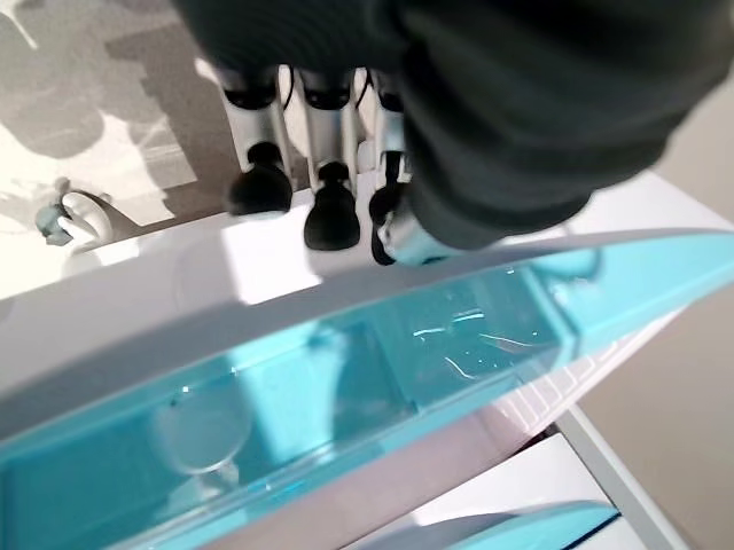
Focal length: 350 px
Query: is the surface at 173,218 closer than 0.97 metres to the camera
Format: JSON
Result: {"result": true}
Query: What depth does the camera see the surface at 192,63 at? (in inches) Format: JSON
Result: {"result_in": 21.9}
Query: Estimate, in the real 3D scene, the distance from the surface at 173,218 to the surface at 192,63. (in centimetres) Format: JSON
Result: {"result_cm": 27.4}
